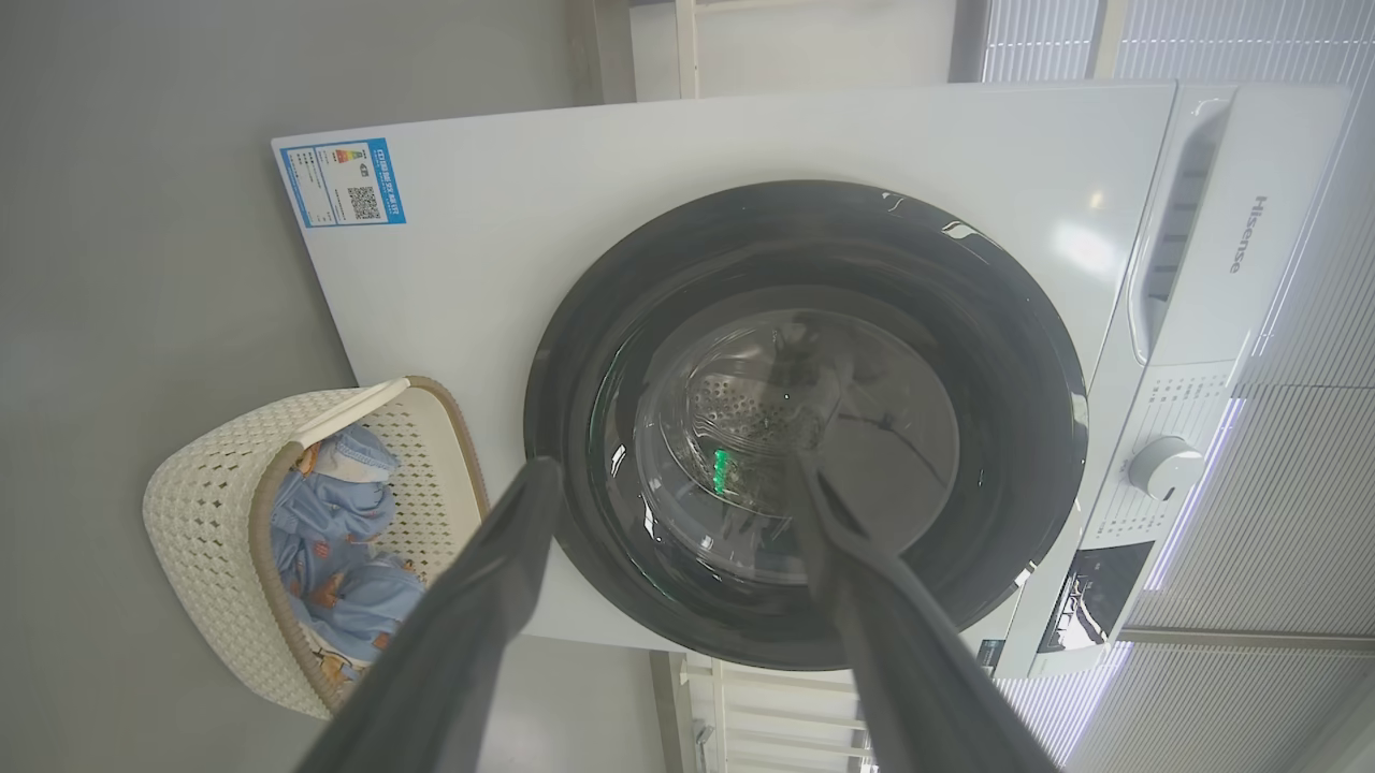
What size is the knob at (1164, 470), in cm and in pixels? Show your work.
Real size: about 5.3 cm
Endpoints: (1146, 493), (1187, 442)
Apparent size = sqrt((1187 - 1146)^2 + (493 - 442)^2) = 65 px
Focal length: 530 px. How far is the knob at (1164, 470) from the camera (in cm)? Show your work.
Depth = focal length * real size / apparent size = 530 * 5.3 / 65 = 43.2 cm
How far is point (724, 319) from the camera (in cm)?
44.8
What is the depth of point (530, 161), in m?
0.40
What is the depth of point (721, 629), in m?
0.56
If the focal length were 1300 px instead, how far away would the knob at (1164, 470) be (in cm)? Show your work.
Depth = focal length * real size / apparent size = 1300 * 5.3 / 65 = 106.0 cm
